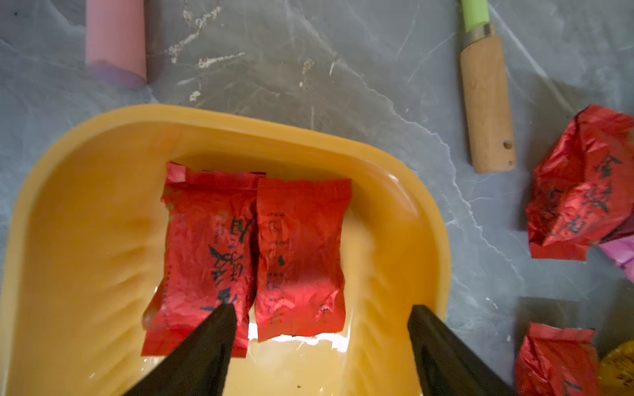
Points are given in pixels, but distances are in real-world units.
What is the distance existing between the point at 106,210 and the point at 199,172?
0.043m

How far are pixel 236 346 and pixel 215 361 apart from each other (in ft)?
0.141

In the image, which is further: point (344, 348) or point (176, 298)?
point (344, 348)

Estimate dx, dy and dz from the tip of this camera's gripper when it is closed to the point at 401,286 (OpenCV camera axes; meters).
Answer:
(0.044, -0.004, 0.022)

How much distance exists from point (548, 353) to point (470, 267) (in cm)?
6.9

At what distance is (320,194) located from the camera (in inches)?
5.07

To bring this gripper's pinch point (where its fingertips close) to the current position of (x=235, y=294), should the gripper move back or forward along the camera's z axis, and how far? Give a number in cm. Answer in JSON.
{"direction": "forward", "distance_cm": 2.1}

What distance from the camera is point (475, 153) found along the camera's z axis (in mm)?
150

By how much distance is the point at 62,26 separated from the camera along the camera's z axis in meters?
0.134

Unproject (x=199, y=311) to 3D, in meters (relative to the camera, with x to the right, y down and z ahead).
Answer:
(-0.061, 0.057, 0.113)

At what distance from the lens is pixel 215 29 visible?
14.2 centimetres

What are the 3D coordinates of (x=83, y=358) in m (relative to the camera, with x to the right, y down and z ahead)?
(-0.111, 0.074, 0.105)

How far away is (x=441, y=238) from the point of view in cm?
9.2

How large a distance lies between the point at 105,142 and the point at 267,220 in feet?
0.234

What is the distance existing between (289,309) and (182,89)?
0.143 metres

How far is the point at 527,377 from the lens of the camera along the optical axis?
16.2 cm

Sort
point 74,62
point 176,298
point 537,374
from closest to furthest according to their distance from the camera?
point 176,298
point 74,62
point 537,374

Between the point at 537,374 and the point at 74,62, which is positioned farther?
the point at 537,374

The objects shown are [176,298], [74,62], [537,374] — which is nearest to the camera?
[176,298]

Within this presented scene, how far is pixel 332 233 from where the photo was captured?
12.5 centimetres

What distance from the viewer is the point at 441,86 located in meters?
0.159

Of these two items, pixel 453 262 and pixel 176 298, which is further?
pixel 453 262

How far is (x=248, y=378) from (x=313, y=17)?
232 millimetres

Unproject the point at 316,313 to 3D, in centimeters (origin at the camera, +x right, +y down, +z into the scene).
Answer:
(-0.1, 6.4, 12.5)

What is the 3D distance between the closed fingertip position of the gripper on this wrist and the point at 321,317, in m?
0.035

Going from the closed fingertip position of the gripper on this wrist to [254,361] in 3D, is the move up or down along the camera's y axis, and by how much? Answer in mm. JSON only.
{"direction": "down", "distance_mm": 57}

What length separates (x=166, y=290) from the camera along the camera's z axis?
11.0 cm
